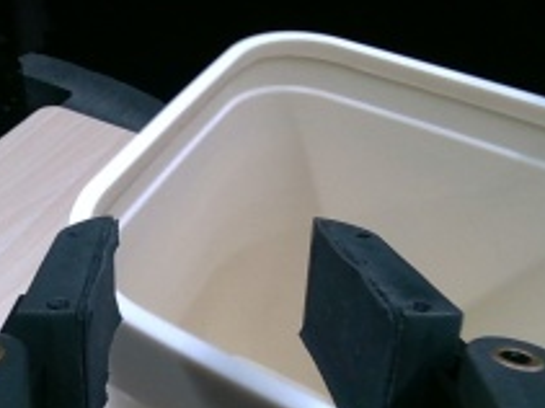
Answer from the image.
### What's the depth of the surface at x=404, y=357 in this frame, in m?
About 0.078 metres

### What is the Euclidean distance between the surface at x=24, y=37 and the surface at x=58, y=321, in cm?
About 174.0 centimetres

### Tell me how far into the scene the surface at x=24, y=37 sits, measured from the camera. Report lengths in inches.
About 62.2 inches

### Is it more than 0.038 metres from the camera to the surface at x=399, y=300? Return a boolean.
True

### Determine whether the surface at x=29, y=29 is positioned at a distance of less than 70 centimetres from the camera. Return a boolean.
False

